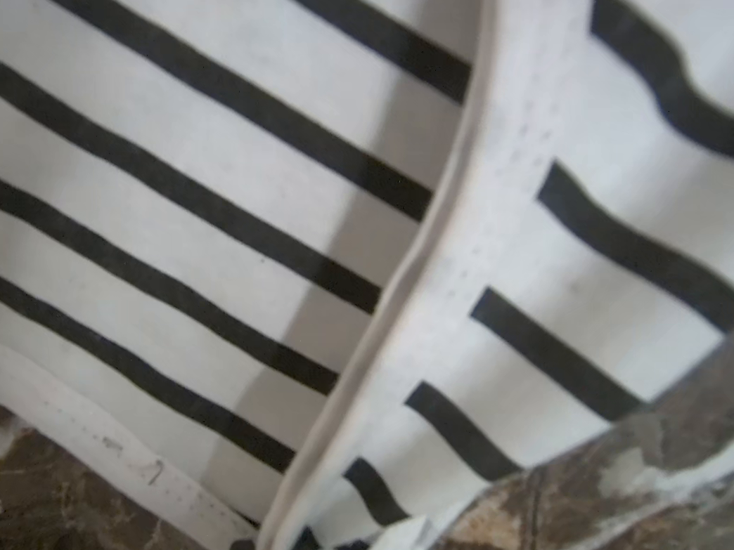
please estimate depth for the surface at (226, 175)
About 79 millimetres
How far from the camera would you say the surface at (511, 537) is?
About 107 millimetres
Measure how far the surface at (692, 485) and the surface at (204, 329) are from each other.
About 100 millimetres
